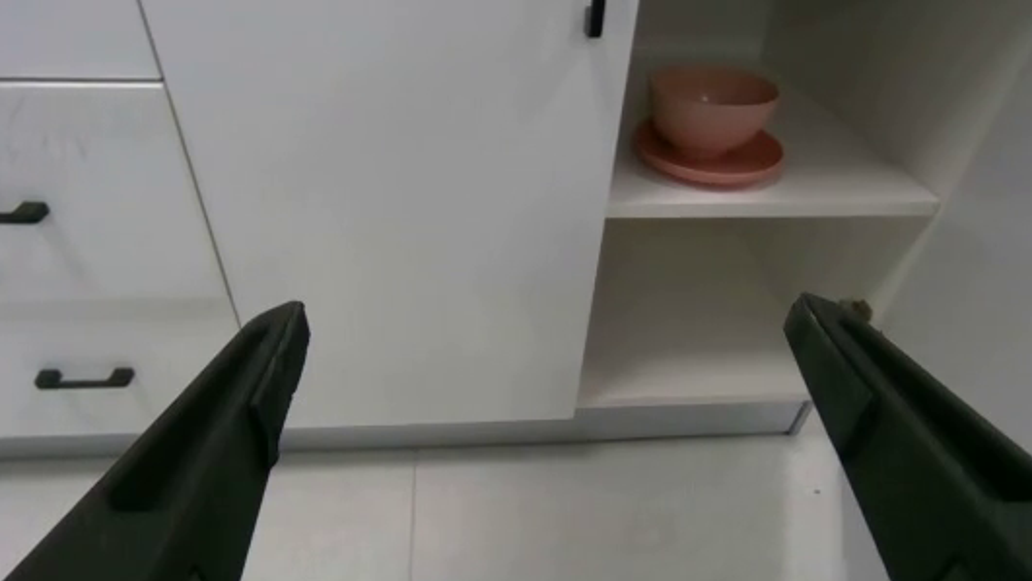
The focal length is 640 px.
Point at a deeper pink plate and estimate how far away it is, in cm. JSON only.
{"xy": [749, 166], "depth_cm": 69.9}
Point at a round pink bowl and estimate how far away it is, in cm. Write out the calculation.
Pixel: (710, 117)
Opposite edges: (653, 111), (772, 111)
Span in the image = 772 - 653 = 119 px
Physical span ~ 12.4 cm
Distance = focal length * physical span / span in the image = 640 * 12.4 / 119 = 66.7 cm
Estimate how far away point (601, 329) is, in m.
0.93
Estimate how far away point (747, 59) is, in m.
1.04
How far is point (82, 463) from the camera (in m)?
0.87
